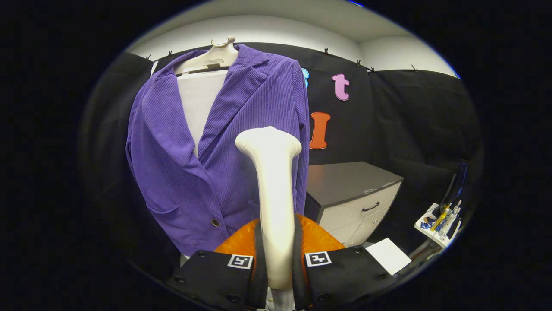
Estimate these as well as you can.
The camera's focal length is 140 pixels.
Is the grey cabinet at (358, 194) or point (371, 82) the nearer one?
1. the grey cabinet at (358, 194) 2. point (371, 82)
1
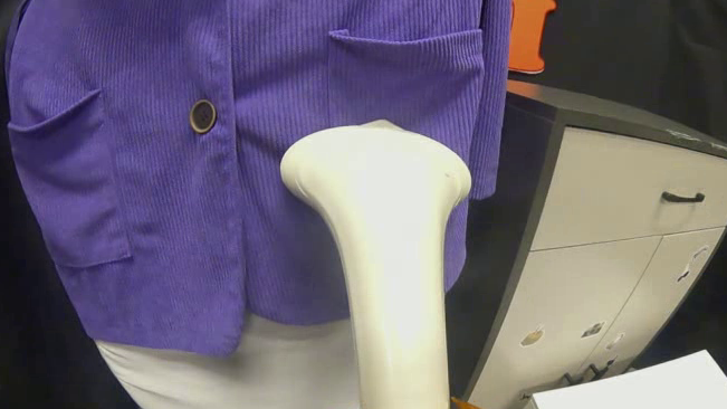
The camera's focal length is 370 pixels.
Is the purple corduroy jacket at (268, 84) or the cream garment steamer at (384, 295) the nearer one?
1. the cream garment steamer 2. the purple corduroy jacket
1
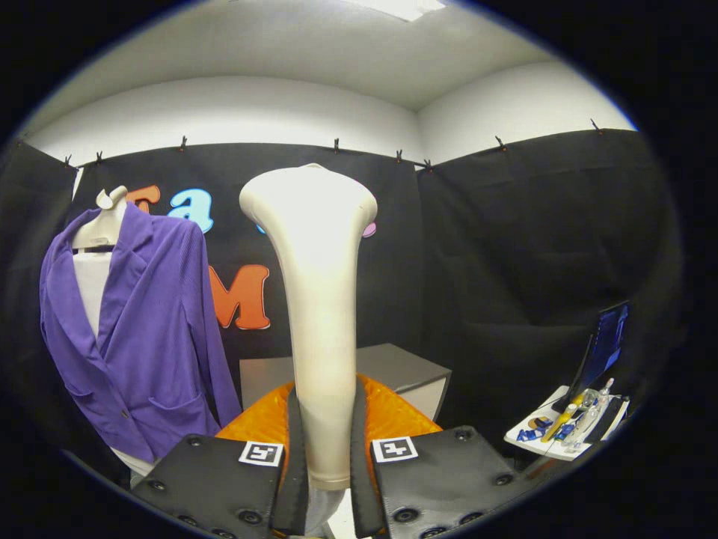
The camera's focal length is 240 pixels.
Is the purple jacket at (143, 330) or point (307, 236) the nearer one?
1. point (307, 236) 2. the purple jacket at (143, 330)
1
